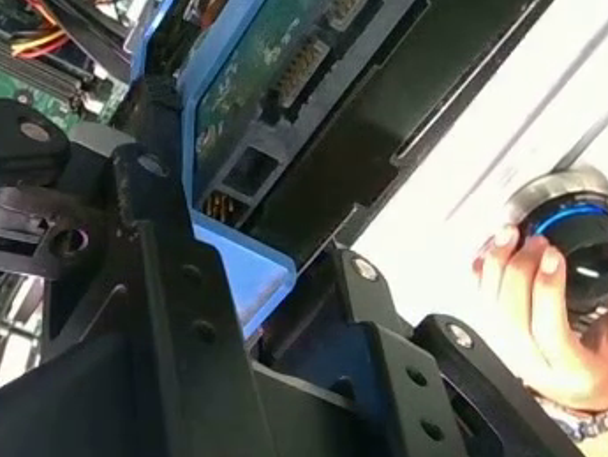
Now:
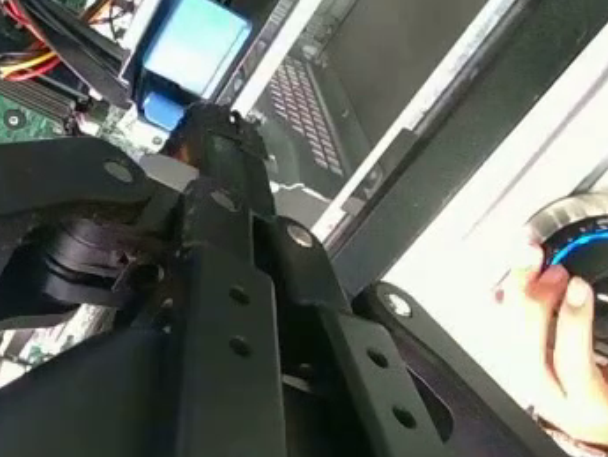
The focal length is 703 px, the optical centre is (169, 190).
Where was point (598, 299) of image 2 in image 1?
[575, 270]
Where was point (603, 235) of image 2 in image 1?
[581, 210]
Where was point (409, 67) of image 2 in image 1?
hidden
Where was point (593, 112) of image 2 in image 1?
[570, 92]
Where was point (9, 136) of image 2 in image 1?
hidden
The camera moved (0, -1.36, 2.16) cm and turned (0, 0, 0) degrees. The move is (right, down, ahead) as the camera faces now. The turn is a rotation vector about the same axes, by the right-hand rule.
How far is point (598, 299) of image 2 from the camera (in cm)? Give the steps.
Match in image 1: (575, 270)
Lens distortion: too large to triangulate
Depth by eye ≈ 39.3 cm
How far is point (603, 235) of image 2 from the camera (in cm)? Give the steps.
Match in image 1: (581, 210)
Lens distortion: too large to triangulate
Depth by eye ≈ 39.3 cm
